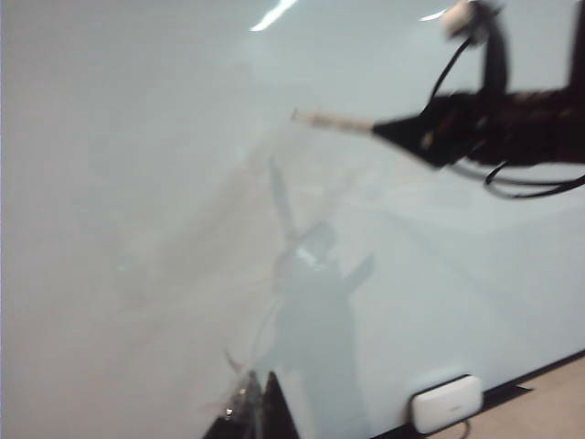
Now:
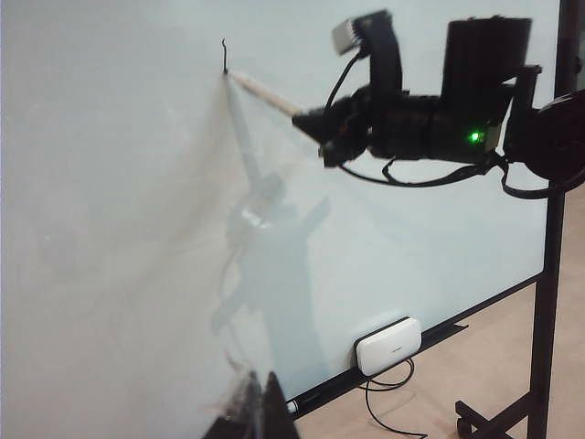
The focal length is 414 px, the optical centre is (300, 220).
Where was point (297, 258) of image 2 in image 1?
[353, 303]
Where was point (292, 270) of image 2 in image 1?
[348, 315]
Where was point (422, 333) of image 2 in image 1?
[484, 393]
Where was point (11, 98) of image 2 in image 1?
[103, 141]
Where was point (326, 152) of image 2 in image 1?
moved
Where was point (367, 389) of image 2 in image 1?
out of view
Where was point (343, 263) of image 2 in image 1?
[400, 311]
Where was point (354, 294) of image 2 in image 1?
[410, 345]
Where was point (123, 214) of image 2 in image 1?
[191, 250]
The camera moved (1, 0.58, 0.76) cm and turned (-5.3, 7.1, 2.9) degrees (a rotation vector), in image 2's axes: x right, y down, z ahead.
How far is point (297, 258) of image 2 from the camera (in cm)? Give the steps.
In image 1: (353, 303)
Lens distortion: small
Without the rotation = (353, 303) rotated by (5.3, -7.1, -2.9) degrees = (304, 262)
Parallax in x = 304 − 297 = 7 px, too small to triangulate
Estimated depth ≈ 60.1 cm
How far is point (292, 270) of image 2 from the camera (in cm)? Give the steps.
In image 1: (348, 315)
Lens distortion: small
Without the rotation = (348, 315) rotated by (5.3, -7.1, -2.9) degrees = (300, 274)
Parallax in x = 300 − 292 = 8 px, too small to triangulate
Estimated depth ≈ 60.1 cm
